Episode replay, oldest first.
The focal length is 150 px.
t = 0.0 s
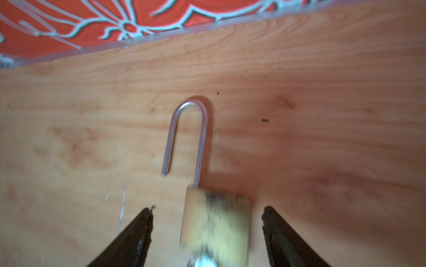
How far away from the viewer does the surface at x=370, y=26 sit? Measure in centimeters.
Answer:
About 13cm.
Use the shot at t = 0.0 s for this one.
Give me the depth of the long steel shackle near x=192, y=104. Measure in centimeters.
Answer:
17cm or so.
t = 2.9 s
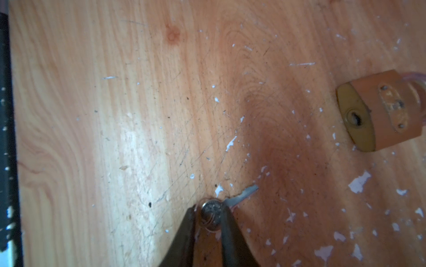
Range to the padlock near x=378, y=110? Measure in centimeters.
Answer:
Depth: 10cm.
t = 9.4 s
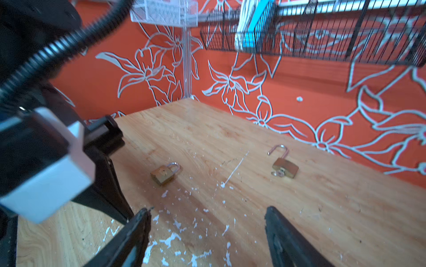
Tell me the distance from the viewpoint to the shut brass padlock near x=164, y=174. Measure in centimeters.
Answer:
38cm or so.
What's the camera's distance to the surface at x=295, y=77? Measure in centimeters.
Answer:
Around 54cm.
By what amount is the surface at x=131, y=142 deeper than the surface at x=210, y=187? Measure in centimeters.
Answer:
It's 15cm farther away.
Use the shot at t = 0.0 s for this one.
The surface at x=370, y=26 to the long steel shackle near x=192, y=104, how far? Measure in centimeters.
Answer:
roughly 17cm
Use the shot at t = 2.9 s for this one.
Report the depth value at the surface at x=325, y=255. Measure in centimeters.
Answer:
It's roughly 10cm from the lens.
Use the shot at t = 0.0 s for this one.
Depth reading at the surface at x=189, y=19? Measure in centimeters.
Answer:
Maybe 21cm.
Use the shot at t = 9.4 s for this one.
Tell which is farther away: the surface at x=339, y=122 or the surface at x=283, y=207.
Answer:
The farther one is the surface at x=339, y=122.
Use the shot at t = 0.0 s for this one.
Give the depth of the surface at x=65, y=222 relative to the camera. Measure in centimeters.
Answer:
It's about 20cm away.
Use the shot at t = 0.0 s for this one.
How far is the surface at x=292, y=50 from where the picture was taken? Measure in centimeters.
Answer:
Estimated at 15cm.
